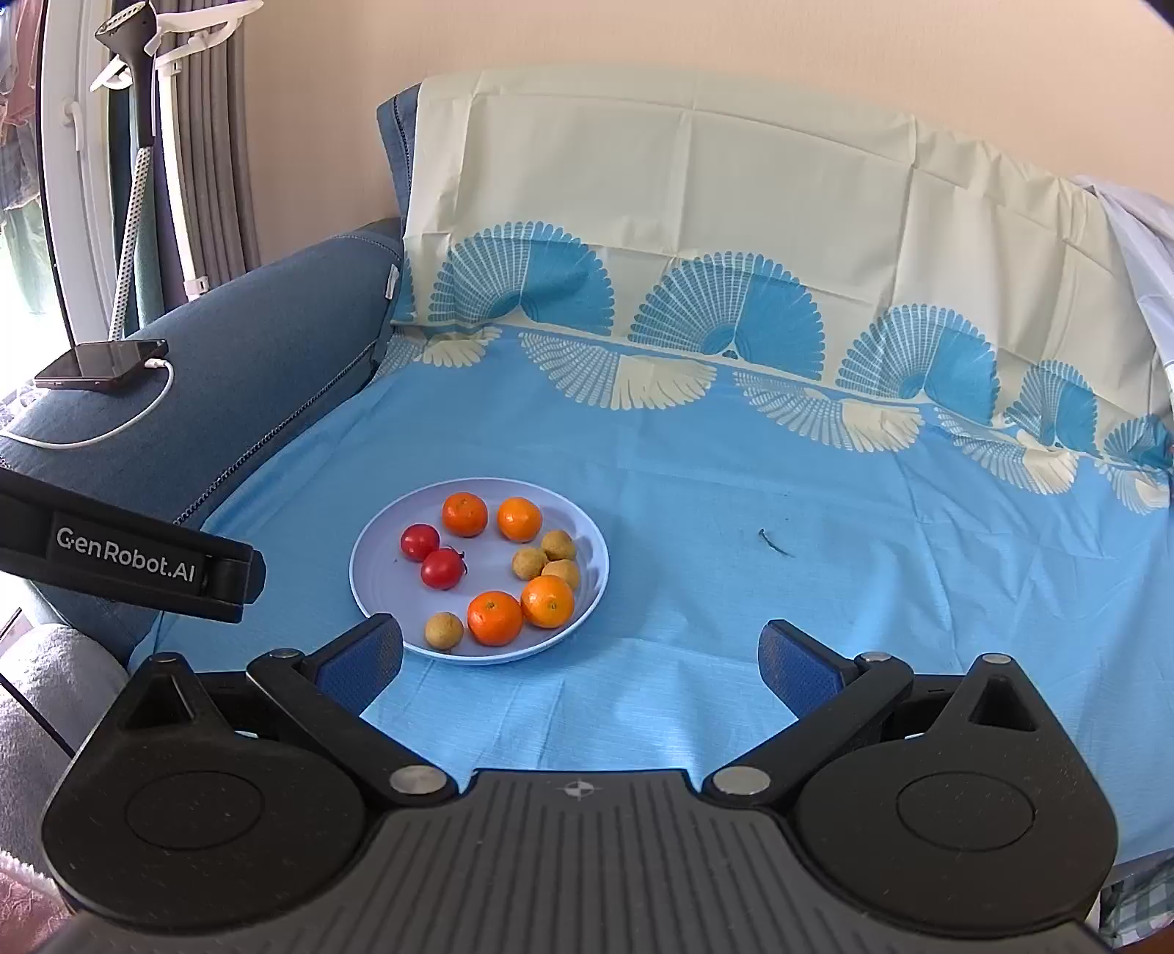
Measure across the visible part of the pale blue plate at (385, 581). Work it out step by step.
True size ~ 19.1 cm
Opposite edges: (350, 571), (608, 571)
Size in pixels = 608 - 350 = 258 px
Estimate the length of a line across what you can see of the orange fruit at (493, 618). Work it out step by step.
True size ~ 3.6 cm
Opposite edges: (467, 618), (522, 618)
Size in pixels = 522 - 467 = 55 px
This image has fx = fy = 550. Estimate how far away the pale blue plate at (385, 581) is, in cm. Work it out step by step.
Distance = focal length * true size / size in pixels = 550 * 19.1 / 258 = 40.7 cm
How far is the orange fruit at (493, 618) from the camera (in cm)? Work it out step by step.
Distance = focal length * true size / size in pixels = 550 * 3.6 / 55 = 36.0 cm
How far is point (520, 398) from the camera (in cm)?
61.5
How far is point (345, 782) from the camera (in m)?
0.054
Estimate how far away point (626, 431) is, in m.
0.584
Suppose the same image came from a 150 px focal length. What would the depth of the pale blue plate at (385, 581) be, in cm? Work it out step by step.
Distance = focal length * true size / size in pixels = 150 * 19.1 / 258 = 11.1 cm
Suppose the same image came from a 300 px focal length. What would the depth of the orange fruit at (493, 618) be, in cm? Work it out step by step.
Distance = focal length * true size / size in pixels = 300 * 3.6 / 55 = 19.6 cm
